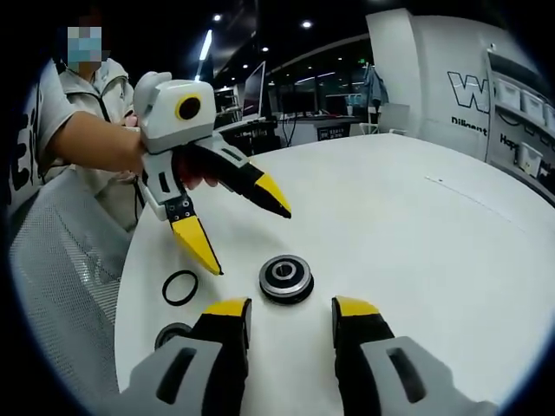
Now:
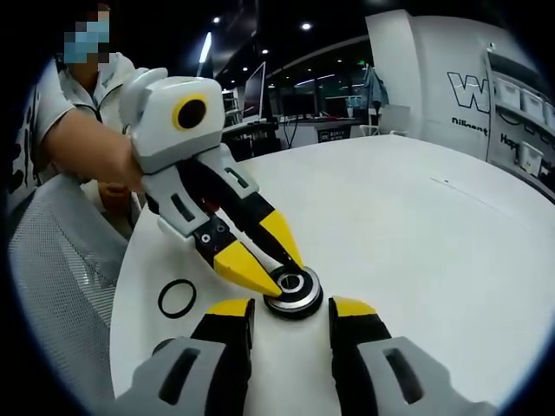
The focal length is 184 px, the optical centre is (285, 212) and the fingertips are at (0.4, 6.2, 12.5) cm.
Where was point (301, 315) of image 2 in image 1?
[292, 300]
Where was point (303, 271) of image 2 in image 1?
[296, 261]
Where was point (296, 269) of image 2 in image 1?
[289, 259]
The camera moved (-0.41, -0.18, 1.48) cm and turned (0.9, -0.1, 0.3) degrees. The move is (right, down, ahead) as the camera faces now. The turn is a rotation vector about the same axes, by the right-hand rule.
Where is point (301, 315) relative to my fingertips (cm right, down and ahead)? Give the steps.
Match in image 1: (292, 300)
Lens distortion: too large to triangulate
Depth ~ 11.3 cm
Right of the camera ~ 1.1 cm
Down from the camera ~ 7.1 cm
Offset = (right, down, depth) - fingertips = (1.1, 7.1, 11.3) - (0.4, 6.2, 12.5) = (0.7, 0.9, -1.2) cm
Between the fingers? yes
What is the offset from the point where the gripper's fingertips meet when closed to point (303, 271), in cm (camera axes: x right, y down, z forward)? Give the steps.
Match in image 1: (296, 261)
Lens distortion: small
Without the rotation = (296, 261) rotated by (-0.9, 0.1, -0.3) degrees = (297, 264)
Parallax in y = 264 - 271 = -7 px, too small to triangulate
Depth ~ 13.1 cm
Right of the camera ~ 1.3 cm
Down from the camera ~ 4.4 cm
Offset = (right, down, depth) - fingertips = (1.3, 4.4, 13.1) - (0.4, 6.2, 12.5) = (0.9, -1.8, 0.6) cm
Between the fingers? no
